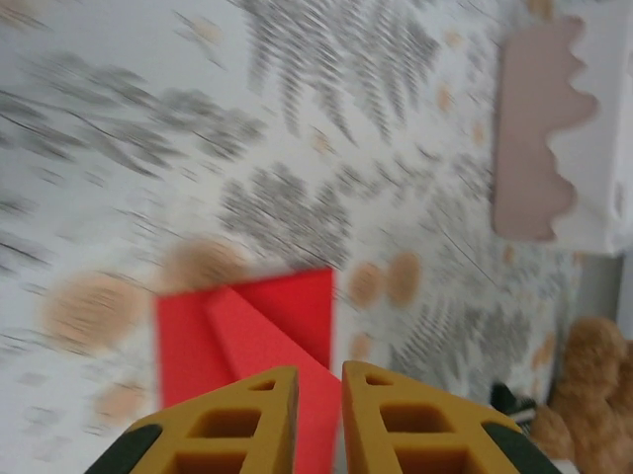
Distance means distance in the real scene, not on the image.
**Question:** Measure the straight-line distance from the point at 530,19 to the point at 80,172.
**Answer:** 40.9 cm

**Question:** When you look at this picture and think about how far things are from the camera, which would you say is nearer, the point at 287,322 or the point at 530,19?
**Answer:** the point at 287,322

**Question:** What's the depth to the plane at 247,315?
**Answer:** 17.3 cm

